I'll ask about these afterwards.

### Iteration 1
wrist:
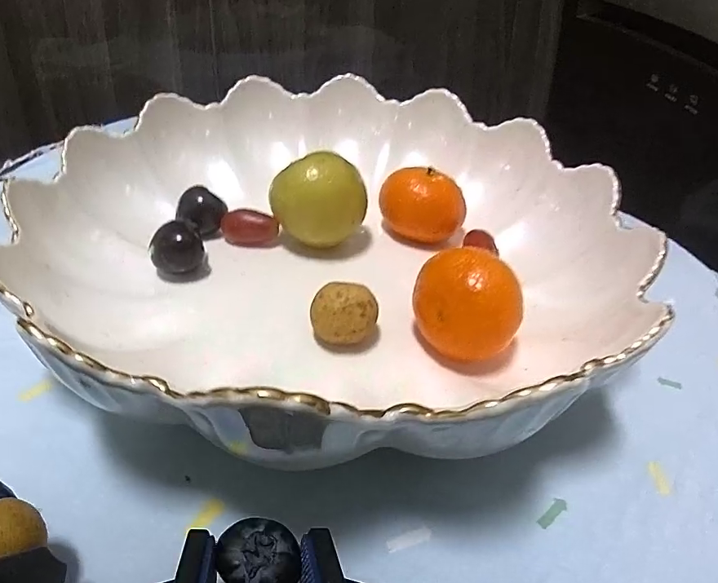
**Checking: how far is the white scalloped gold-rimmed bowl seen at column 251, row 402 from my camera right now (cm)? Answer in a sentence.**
The distance between the lens and the white scalloped gold-rimmed bowl seen at column 251, row 402 is 9.3 cm.

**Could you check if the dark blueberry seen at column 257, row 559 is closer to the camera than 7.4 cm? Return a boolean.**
False


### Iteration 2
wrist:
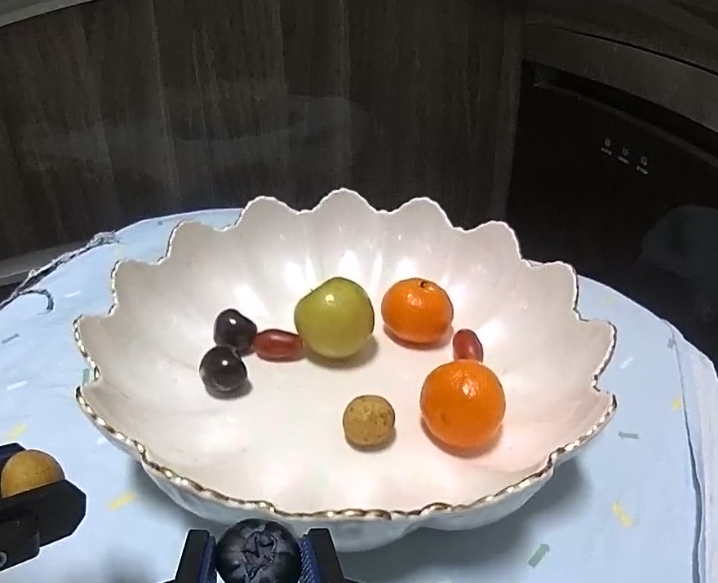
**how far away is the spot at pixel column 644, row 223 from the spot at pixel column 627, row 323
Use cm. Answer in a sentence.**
Measured in 3D, the distance from the spot at pixel column 627, row 323 to the spot at pixel column 644, row 223 is 15.5 cm.

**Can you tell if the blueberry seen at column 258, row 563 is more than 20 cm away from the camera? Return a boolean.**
False

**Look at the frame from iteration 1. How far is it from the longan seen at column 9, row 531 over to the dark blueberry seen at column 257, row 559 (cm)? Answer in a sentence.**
From the longan seen at column 9, row 531 to the dark blueberry seen at column 257, row 559 it is 6.7 cm.


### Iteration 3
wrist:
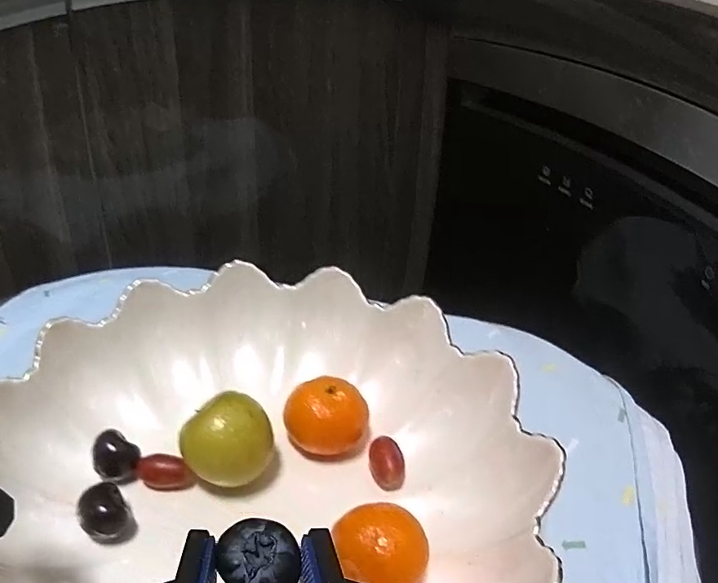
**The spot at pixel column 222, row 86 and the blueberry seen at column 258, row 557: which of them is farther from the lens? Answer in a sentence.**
Given the spot at pixel column 222, row 86 and the blueberry seen at column 258, row 557, the farther one from the lens is the spot at pixel column 222, row 86.

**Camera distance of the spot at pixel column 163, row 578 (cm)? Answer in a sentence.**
From where the picture was taken, the spot at pixel column 163, row 578 is about 19.0 cm away.

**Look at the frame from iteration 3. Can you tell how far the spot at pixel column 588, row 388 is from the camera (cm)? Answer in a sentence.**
The range from the camera to the spot at pixel column 588, row 388 is 33.1 cm.

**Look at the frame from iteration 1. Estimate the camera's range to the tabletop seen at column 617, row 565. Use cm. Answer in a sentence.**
The camera sees the tabletop seen at column 617, row 565 at a depth of 13.8 cm.

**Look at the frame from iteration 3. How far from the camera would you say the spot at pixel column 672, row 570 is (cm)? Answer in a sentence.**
Relative to the camera, the spot at pixel column 672, row 570 sits at a depth of 21.0 cm.

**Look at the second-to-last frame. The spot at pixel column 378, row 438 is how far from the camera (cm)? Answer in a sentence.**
Judging by eye, the spot at pixel column 378, row 438 is 24.2 cm from the camera.

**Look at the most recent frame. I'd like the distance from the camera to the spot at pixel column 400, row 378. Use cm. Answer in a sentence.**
The spot at pixel column 400, row 378 lies at roughly 28.7 cm from the camera.

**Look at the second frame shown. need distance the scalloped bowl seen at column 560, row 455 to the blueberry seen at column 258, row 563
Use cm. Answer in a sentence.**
distance from the scalloped bowl seen at column 560, row 455 to the blueberry seen at column 258, row 563 is roughly 13.3 cm

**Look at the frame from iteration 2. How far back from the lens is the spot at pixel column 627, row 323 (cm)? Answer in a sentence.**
The scene depth at the spot at pixel column 627, row 323 is 36.2 cm.

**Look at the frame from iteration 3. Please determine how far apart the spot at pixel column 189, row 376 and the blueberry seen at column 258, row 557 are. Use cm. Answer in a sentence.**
In the real scene, the spot at pixel column 189, row 376 and the blueberry seen at column 258, row 557 are separated by 21.3 cm, point to point.

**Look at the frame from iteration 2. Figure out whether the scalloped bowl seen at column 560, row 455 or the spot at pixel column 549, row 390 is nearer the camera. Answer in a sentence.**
Of the spot at pixel column 549, row 390 and the scalloped bowl seen at column 560, row 455, the shallower in depth is the scalloped bowl seen at column 560, row 455.

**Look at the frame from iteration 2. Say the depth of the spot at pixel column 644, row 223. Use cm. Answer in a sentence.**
Measured from the camera, the spot at pixel column 644, row 223 is 45.4 cm away.

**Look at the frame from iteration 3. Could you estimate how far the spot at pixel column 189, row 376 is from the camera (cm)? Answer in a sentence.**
From the lens, the spot at pixel column 189, row 376 is about 29.7 cm away.

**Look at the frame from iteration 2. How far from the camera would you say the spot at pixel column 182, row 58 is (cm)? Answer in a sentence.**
The depth of the spot at pixel column 182, row 58 is 51.5 cm.

